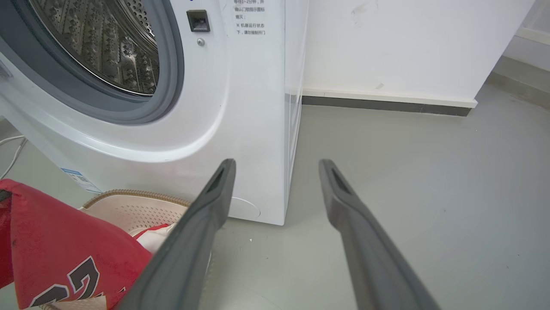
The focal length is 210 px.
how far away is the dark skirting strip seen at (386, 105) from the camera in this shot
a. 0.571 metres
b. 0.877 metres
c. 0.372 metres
b
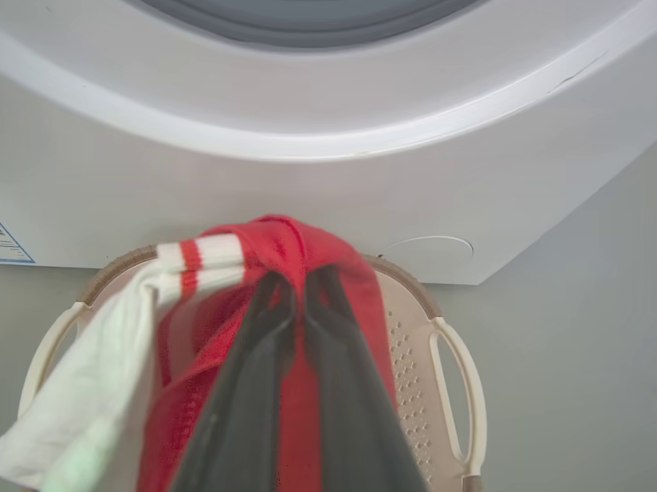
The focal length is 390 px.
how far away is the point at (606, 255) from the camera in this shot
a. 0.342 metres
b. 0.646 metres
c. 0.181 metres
b
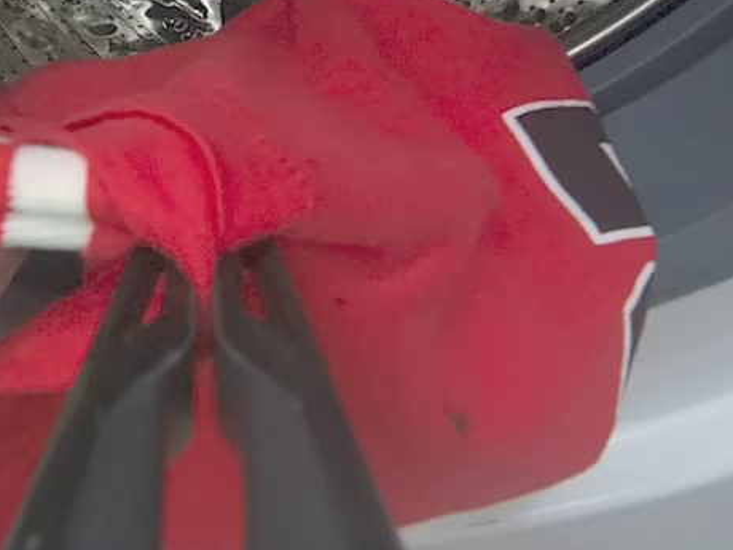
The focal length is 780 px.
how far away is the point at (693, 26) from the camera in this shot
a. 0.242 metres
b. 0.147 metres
a
